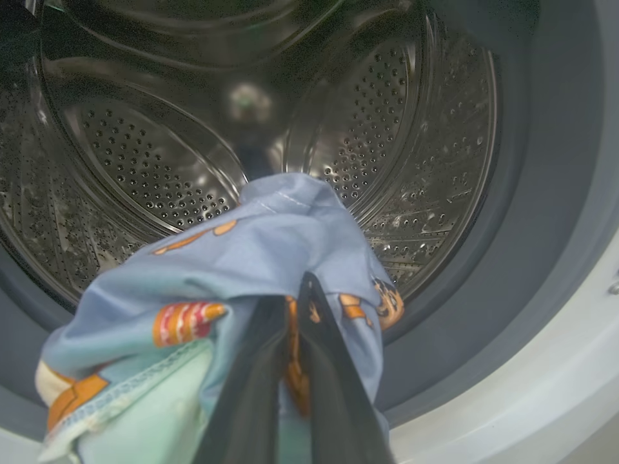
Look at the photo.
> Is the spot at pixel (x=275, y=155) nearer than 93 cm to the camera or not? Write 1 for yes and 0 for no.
1
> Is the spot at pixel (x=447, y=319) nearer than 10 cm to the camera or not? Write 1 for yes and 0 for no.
0
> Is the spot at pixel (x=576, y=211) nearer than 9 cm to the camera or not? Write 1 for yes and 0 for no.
0
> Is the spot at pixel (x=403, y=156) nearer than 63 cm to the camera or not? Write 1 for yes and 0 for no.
1
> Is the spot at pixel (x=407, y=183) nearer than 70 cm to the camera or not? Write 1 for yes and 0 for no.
1
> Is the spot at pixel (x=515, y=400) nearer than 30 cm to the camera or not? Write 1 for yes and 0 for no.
1
